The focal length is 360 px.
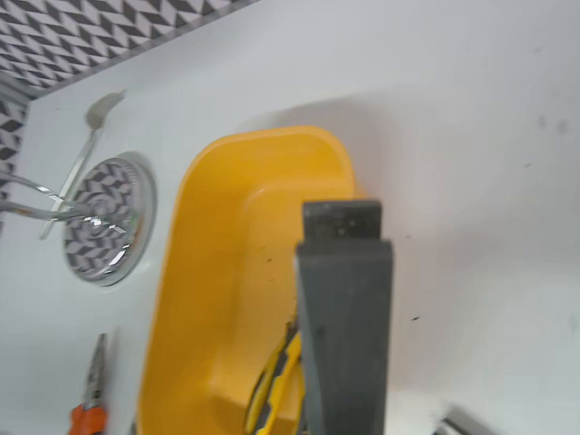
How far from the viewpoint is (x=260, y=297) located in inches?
12.68

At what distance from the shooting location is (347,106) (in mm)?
338

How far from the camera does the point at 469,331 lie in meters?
0.233

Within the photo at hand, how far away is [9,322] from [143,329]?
29.2cm

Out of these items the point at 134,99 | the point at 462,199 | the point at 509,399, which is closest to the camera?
the point at 509,399

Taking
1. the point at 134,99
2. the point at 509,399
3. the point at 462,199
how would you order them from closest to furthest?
the point at 509,399 → the point at 462,199 → the point at 134,99

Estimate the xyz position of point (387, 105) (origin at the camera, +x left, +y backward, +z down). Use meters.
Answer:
(-0.086, -0.317, -0.089)

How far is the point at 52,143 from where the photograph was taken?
1.984 ft

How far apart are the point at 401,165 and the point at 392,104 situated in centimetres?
5.5

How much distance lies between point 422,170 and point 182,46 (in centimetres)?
36.6

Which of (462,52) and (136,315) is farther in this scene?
(136,315)

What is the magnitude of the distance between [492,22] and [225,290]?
30.5 centimetres

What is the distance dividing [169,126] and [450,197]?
34.9 centimetres

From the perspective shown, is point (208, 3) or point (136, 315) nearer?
point (136, 315)

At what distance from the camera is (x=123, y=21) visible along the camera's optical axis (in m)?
0.524

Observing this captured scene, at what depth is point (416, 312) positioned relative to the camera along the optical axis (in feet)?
0.831

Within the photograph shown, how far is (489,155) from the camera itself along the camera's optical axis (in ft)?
0.859

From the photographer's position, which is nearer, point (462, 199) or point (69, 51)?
point (462, 199)

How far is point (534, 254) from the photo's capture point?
22.8 cm

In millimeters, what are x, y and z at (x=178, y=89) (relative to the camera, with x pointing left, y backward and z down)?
(137, -481, -146)

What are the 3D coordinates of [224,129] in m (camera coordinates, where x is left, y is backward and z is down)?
(0.071, -0.419, -0.088)

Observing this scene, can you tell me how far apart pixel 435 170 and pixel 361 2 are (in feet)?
0.613

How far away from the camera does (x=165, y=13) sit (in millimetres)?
503
